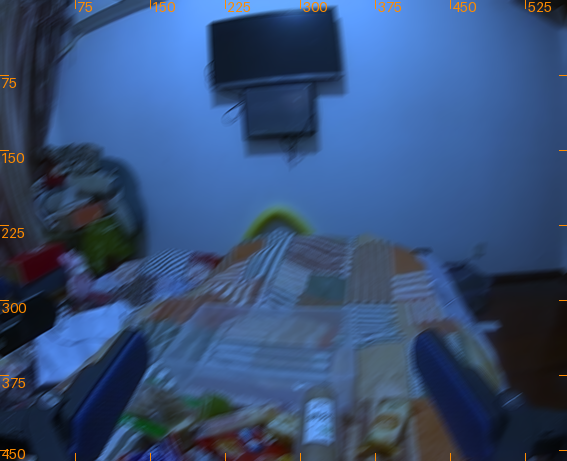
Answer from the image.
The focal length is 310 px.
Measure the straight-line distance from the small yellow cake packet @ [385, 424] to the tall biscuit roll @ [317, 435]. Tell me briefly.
About 0.11m apart.
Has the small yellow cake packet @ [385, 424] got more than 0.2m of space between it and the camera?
Yes
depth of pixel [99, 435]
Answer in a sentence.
It's 0.07m away.
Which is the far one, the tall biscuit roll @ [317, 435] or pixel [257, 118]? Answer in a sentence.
I'd go with pixel [257, 118].
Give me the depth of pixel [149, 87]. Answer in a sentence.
It's about 1.72m away.
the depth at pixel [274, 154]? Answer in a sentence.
The depth is 1.75m.
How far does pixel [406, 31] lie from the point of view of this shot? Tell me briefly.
Estimated at 1.44m.
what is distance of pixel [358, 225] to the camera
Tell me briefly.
Maybe 1.80m.
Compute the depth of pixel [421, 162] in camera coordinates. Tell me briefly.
Roughly 1.64m.
